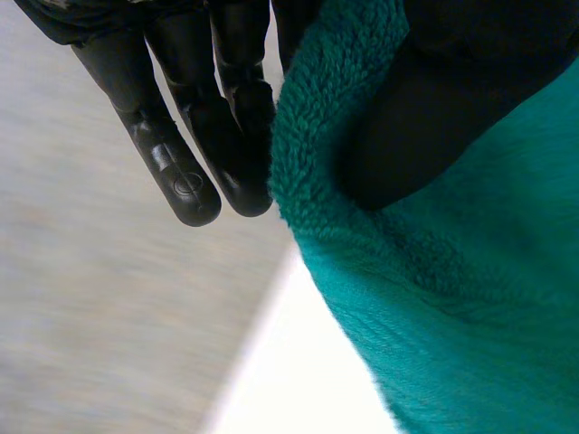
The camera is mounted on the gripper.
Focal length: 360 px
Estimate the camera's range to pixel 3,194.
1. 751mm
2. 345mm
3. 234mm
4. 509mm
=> 4
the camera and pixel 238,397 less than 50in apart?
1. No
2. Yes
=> 2
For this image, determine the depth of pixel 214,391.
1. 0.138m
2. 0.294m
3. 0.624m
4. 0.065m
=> 3
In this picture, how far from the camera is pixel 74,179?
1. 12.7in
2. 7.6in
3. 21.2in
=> 3
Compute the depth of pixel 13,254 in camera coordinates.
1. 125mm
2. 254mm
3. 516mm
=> 3
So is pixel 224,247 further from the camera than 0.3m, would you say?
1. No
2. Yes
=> 2
